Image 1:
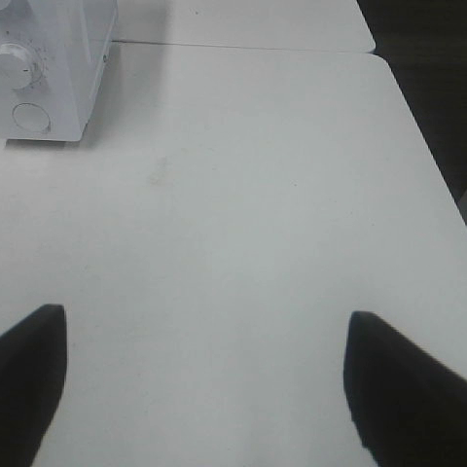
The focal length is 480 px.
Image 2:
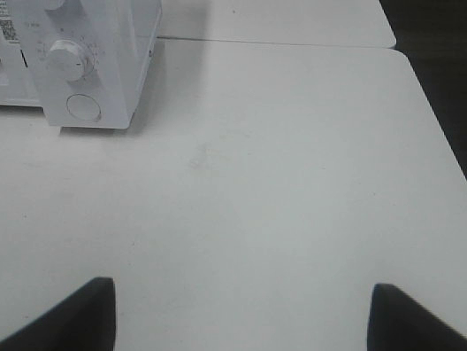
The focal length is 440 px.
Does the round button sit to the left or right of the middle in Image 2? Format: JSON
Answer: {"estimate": "left"}
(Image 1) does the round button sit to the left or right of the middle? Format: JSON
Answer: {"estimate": "left"}
